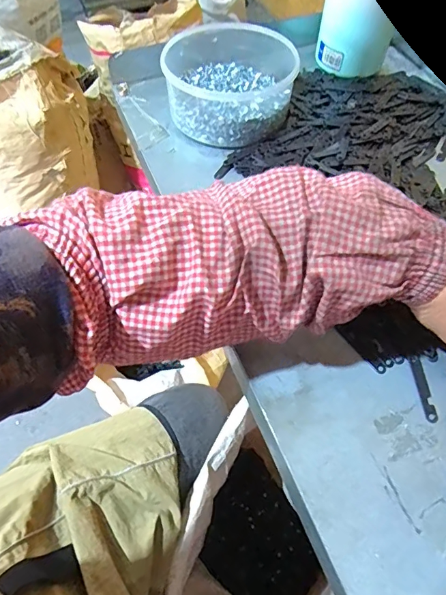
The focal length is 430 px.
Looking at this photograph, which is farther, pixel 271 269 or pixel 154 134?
pixel 154 134

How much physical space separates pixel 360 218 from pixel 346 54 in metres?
0.397

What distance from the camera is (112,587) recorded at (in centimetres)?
41.7

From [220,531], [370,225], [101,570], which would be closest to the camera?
[370,225]

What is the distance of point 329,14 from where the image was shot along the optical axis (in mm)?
529

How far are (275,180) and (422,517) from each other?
0.781 ft

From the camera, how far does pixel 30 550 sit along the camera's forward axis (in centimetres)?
40.5

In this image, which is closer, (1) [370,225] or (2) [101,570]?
(1) [370,225]

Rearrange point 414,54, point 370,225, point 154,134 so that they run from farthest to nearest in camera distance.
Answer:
1. point 414,54
2. point 154,134
3. point 370,225

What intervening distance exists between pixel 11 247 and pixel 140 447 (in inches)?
15.50

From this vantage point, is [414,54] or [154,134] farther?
[414,54]

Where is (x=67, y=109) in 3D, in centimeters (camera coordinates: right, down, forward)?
(-39.5, -47.8, 109.5)

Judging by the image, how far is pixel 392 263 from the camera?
256 millimetres

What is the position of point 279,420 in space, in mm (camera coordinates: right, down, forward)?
(41, 90, 314)

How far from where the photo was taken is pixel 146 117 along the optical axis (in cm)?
52.3

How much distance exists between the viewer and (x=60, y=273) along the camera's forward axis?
0.226 metres

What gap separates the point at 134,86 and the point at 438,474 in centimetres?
53.8

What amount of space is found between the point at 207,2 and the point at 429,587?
2.237 metres

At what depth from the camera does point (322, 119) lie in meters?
0.499

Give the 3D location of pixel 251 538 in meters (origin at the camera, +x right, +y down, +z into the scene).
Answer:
(0.055, 0.472, 0.842)

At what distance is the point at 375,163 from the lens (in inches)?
16.93

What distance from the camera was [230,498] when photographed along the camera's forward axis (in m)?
0.871

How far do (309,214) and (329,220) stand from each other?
0.047ft
